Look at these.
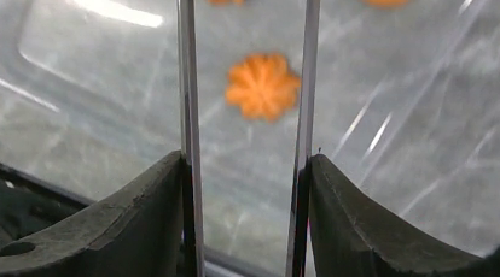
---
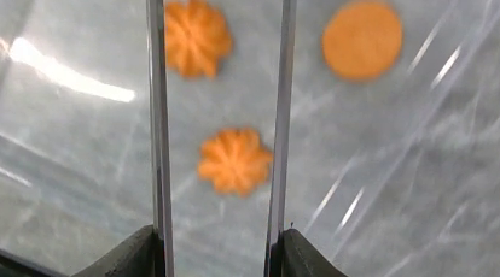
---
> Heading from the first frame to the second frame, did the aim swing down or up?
up
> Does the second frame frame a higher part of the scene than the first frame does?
yes
